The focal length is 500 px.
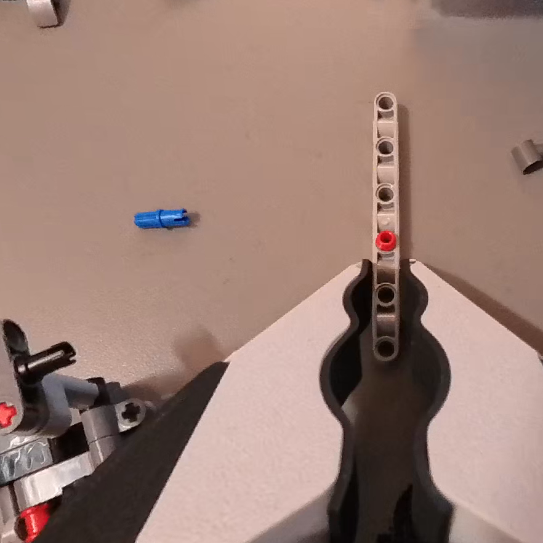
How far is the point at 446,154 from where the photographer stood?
161 mm

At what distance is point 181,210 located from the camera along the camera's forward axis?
165 millimetres

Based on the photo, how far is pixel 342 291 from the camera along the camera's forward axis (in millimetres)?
116

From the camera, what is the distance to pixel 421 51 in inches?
6.89

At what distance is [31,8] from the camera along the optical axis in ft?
0.653

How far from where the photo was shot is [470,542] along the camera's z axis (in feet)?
0.197

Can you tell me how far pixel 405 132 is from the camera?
0.545ft

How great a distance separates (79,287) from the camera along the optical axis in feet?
0.555

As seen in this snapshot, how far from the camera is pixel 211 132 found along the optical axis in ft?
0.586
